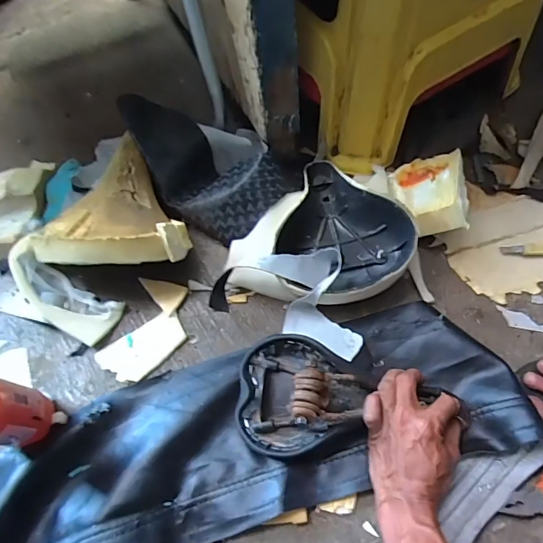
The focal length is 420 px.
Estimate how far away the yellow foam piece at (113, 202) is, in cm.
52.9
